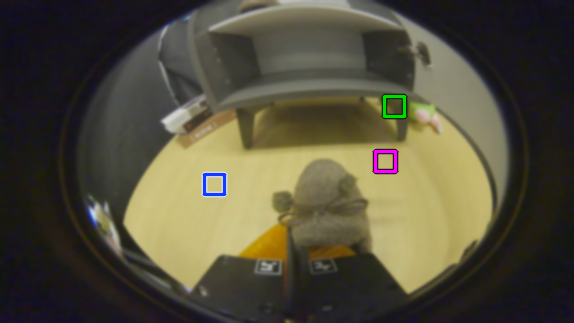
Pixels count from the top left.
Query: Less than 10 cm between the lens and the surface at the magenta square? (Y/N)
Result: N
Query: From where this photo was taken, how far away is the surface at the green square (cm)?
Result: about 22.1 cm
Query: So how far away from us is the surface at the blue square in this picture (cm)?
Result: about 25.4 cm
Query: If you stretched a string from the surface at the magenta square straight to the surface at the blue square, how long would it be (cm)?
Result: about 32.4 cm
